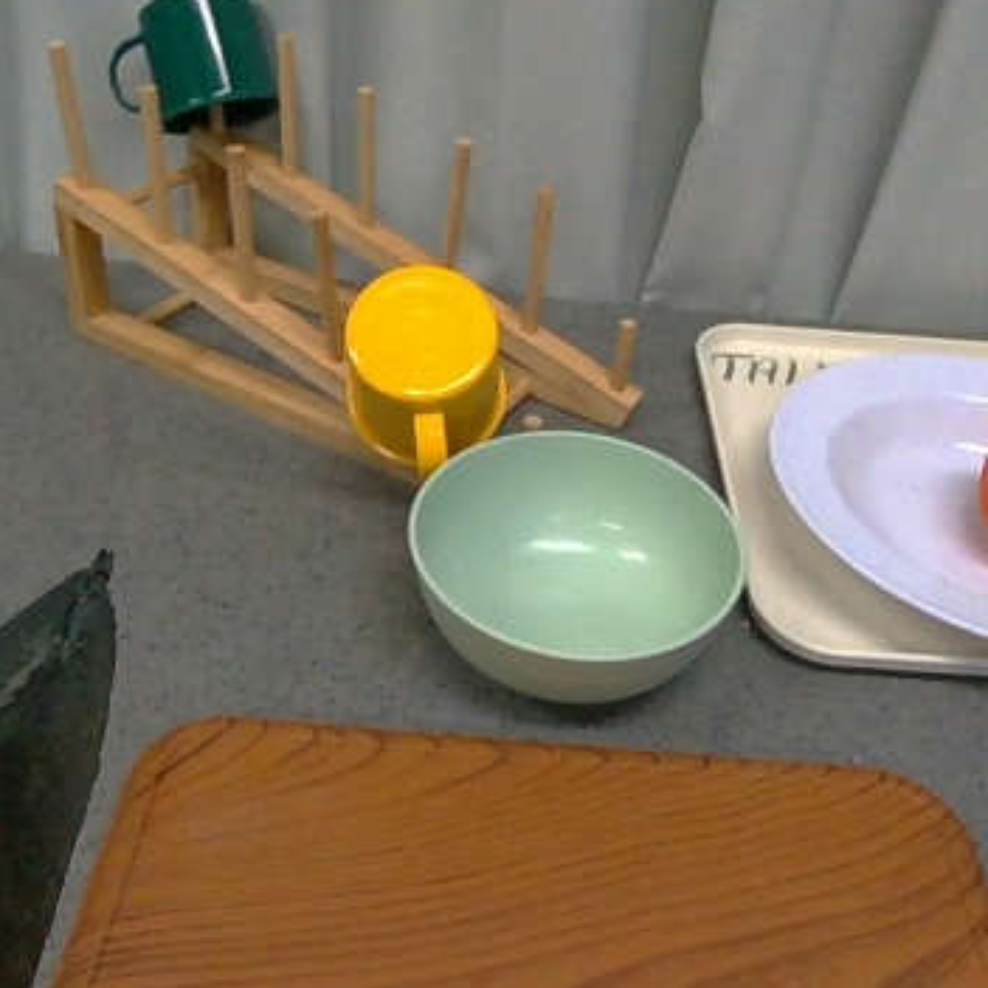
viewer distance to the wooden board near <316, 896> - 0.371 meters
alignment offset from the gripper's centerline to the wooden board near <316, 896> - 0.060 meters left, 0.258 meters down
